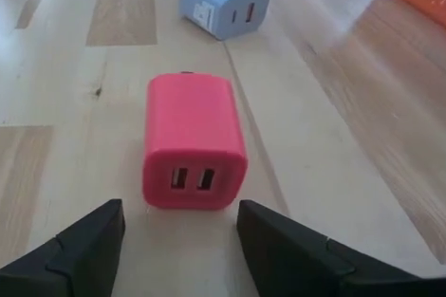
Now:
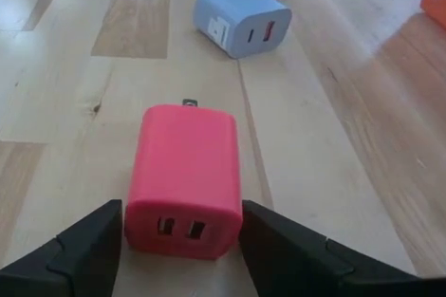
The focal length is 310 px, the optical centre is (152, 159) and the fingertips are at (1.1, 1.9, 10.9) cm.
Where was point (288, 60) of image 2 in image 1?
[270, 38]
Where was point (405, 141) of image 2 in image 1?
[382, 100]
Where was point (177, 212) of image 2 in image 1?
[189, 160]
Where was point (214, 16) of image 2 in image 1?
[199, 1]
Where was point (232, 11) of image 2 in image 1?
out of view
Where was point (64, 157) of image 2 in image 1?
[74, 136]
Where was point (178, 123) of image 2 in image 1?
[180, 88]
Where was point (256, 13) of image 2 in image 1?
out of view
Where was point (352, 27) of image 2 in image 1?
[325, 6]
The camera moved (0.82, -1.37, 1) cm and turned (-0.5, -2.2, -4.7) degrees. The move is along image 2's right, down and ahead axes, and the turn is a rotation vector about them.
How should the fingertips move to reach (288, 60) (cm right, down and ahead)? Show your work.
Same point in image 1: (270, 38)
Lens distortion: small
Without the rotation = (270, 38) rotated by (0.5, 2.2, 4.7) degrees = (294, 44)
Disparity in y = 44 - 60 = -16 px
Pixels from centre = 44 - 159 = -115 px
Depth = (focal length * move down - pixels from centre * move ahead) / disparity = (310 * (-1.37) - (-115) * 1) / (-16) = (-424.7 - (-115)) / (-16) = -309.7 / (-16) = 19.4 cm
Right of the camera = (x - centre x) * depth / focal length = (288 - 152) * 19.4 / 310 = 8.5 cm
Down from the camera = (y - centre y) * depth / focal length = (60 - 159) * 19.4 / 310 = -6.2 cm
Offset = (right, down, depth) - fingertips = (8.5, -6.2, 19.4) - (1.1, 1.9, 10.9) = (7.4, -8.1, 8.5) cm
Between the fingers? no
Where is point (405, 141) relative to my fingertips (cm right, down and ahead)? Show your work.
Same point in image 1: (382, 100)
Lens distortion: small
Without the rotation = (382, 100) rotated by (0.5, 2.2, 4.7) degrees = (406, 116)
Disparity in y = 116 - 141 = -25 px
Pixels from centre = 116 - 159 = -43 px
Depth = (focal length * move down - pixels from centre * move ahead) / disparity = (310 * (-1.37) - (-43) * 1) / (-25) = (-424.7 - (-43)) / (-25) = -381.7 / (-25) = 15.3 cm
Right of the camera ~ 12.7 cm
Down from the camera ~ -0.9 cm
Offset = (right, down, depth) - fingertips = (12.7, -0.9, 15.3) - (1.1, 1.9, 10.9) = (11.6, -2.8, 4.4) cm
Between the fingers? no
